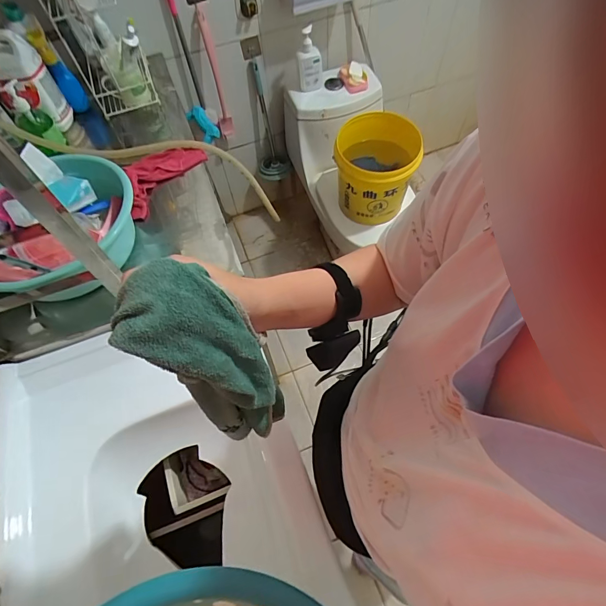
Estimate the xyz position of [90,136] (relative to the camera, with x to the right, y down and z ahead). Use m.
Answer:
(-0.638, -0.501, 1.139)

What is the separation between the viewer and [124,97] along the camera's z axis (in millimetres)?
1033

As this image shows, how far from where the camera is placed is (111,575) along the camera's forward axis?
69.6 cm

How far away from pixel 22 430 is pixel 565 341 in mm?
859

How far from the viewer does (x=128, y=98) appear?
104.2 cm

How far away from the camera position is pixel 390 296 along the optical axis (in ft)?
1.471

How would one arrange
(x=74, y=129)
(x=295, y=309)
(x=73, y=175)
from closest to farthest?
(x=295, y=309)
(x=73, y=175)
(x=74, y=129)

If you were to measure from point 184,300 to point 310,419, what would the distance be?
1.266 meters

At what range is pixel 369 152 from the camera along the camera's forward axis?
127.2 cm

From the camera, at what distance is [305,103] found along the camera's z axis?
1.354 m

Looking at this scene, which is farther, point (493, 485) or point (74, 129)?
point (74, 129)

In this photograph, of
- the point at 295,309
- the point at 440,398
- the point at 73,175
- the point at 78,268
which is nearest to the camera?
the point at 440,398

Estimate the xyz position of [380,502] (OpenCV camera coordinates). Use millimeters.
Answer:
(79, 202, 384)

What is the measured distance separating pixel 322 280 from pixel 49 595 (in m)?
0.736

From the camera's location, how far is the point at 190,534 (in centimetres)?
75.0

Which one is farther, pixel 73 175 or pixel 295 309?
pixel 73 175

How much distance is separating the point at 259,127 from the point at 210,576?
5.178 feet

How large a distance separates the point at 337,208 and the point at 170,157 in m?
0.826

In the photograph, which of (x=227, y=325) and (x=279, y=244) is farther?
(x=279, y=244)

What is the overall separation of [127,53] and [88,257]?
2.053ft

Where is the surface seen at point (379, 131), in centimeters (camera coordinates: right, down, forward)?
(24.4, -54.9, 121.7)

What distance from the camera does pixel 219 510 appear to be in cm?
76.6

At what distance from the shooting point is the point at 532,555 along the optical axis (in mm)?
190
